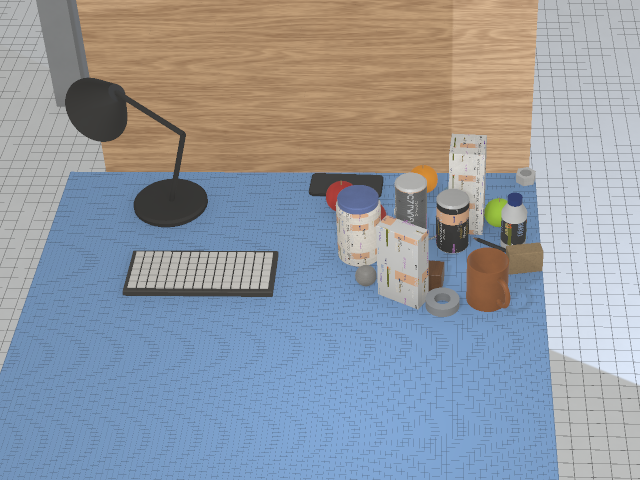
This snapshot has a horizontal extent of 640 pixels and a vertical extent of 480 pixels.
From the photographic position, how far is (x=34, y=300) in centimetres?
284.0

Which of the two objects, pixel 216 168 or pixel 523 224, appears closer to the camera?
pixel 523 224

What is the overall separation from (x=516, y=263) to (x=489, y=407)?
37.7 centimetres

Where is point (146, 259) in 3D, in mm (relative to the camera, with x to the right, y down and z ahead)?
(-354, 40, 2897)

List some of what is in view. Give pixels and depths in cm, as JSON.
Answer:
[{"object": "can", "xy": [452, 221], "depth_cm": 283.4}]

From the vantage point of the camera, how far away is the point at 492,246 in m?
2.896

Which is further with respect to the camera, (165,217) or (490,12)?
(490,12)

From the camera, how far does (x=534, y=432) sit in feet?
8.196

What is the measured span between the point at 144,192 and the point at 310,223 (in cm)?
37.6

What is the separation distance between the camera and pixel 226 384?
8.623ft

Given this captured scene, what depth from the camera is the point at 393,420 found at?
2.537 m

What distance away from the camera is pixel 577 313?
3736 millimetres

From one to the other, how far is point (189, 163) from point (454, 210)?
93.7 centimetres

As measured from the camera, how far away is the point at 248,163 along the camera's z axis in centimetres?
351.8

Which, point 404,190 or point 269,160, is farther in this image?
point 269,160

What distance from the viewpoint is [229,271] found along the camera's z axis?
2855 millimetres

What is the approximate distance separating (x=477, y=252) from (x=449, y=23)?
704 millimetres

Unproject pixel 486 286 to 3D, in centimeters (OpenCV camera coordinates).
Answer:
(31.8, 8.9, 270.9)
